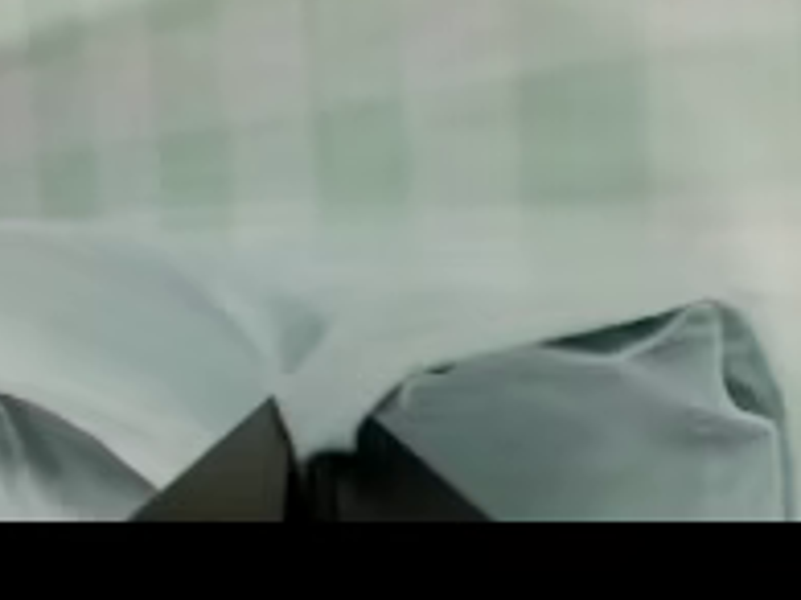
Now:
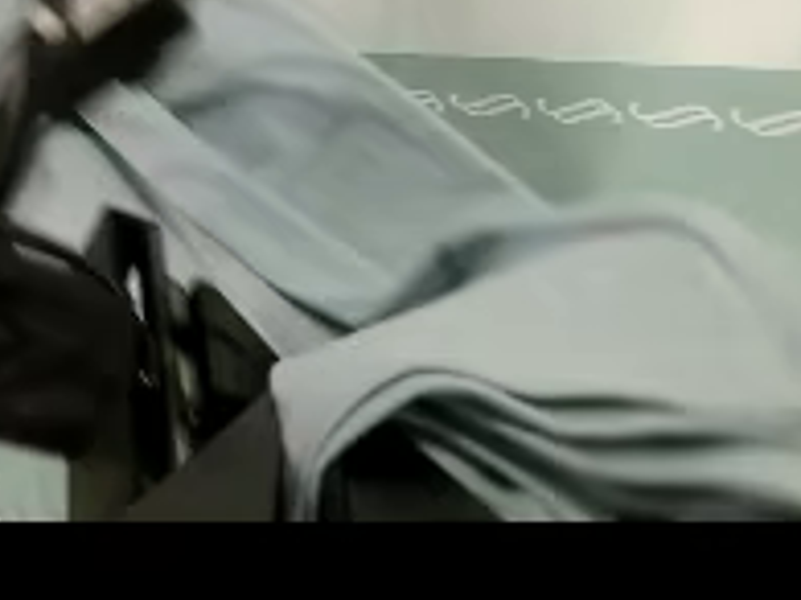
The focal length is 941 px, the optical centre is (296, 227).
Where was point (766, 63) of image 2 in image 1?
out of view
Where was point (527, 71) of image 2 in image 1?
out of view
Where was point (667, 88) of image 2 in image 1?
out of view
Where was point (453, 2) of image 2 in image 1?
out of view
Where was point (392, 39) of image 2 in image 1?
out of view
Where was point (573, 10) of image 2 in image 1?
out of view
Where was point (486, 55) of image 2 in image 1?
out of view
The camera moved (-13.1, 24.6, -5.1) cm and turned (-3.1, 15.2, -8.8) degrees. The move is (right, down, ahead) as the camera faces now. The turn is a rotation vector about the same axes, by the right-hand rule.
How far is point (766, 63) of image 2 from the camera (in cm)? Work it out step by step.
Same point in image 1: out of view, so can't triangulate
Depth: about 35.2 cm
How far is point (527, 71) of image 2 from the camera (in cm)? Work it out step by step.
Same point in image 1: out of view, so can't triangulate
Depth: about 38.6 cm
